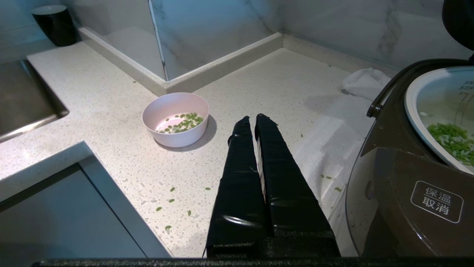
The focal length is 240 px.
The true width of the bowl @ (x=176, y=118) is 11.6 cm.
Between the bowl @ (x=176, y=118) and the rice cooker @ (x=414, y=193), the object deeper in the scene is the bowl.
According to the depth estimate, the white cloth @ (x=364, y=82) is 50.8 cm from the camera.
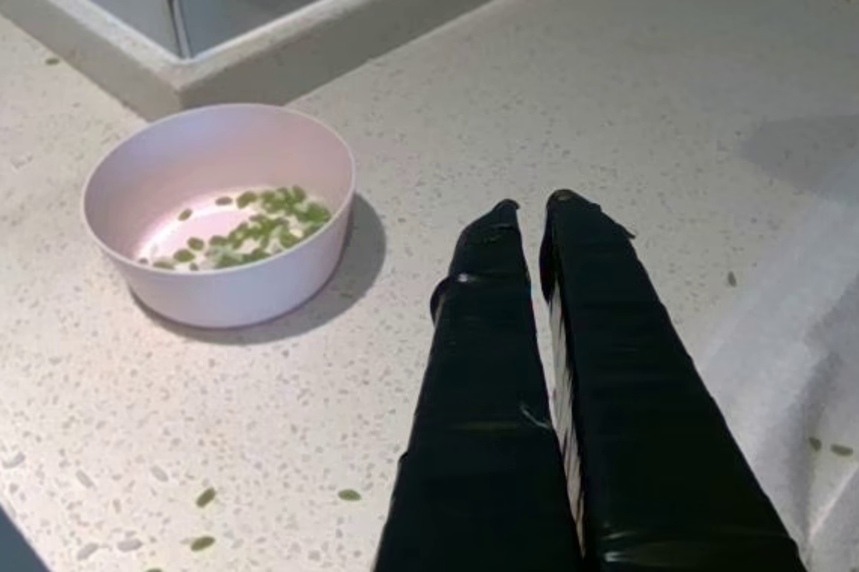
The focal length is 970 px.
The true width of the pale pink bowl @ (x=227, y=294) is 11.6 cm.
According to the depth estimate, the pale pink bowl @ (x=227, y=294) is 39.2 cm from the camera.
